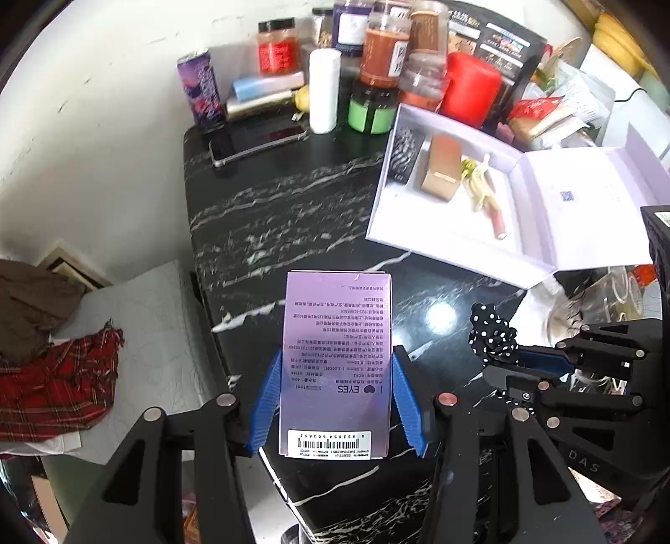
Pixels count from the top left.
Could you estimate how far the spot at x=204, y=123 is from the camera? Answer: 34.0 cm
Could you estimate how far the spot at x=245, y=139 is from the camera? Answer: 32.6 cm
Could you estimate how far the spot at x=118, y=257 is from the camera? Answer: 52.7 cm
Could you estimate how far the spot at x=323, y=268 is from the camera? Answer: 25.6 cm
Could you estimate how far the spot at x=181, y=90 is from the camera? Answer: 28.9 cm
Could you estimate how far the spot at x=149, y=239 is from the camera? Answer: 54.6 cm
